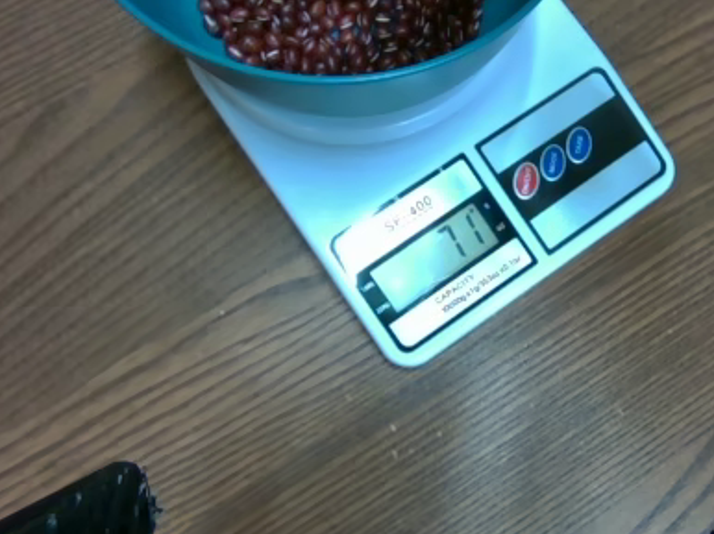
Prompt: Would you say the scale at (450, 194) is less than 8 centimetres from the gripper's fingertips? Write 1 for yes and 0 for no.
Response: 0

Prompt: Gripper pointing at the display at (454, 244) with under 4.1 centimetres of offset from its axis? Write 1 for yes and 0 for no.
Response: 1

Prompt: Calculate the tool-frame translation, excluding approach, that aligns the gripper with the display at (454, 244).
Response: right by 0.4 centimetres and down by 2.2 centimetres

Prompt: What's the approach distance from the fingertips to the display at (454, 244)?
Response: around 15.9 centimetres

